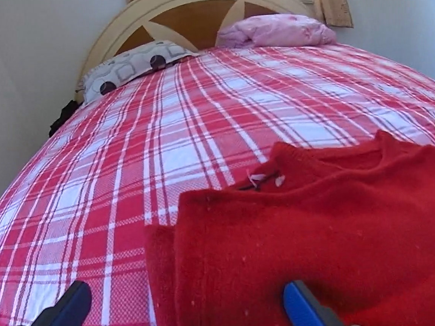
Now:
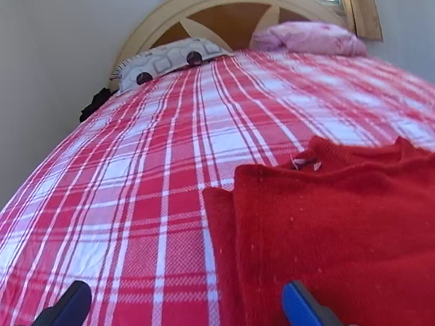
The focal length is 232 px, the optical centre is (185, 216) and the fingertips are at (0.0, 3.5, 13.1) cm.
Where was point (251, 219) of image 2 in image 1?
[194, 263]
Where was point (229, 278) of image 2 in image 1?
out of view
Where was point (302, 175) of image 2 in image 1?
[260, 197]
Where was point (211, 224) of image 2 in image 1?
[150, 269]
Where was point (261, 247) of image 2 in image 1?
[204, 298]
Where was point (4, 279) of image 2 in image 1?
out of view
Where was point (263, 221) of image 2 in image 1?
[209, 264]
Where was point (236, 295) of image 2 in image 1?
out of view
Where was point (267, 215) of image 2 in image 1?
[214, 255]
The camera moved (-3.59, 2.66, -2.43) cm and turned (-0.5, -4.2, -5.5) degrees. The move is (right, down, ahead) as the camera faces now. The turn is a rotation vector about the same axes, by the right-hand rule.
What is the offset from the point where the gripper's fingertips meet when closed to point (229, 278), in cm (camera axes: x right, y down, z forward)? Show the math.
In image 1: out of view, so can't triangulate
Depth: about 14.6 cm
Right of the camera: about 2.9 cm
Down from the camera: about 4.0 cm
Offset = (right, down, depth) - fingertips = (2.9, 4.0, 14.6) - (0.0, 3.5, 13.1) = (2.9, 0.5, 1.5) cm
Between the fingers? maybe
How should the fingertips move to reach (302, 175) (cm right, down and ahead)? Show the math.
In image 1: (260, 197)
Lens distortion: too large to triangulate
Depth: about 18.1 cm
Right of the camera: about 10.2 cm
Down from the camera: about -3.6 cm
Offset = (right, down, depth) - fingertips = (10.2, -3.6, 18.1) - (0.0, 3.5, 13.1) = (10.2, -7.1, 5.0) cm
Between the fingers? no
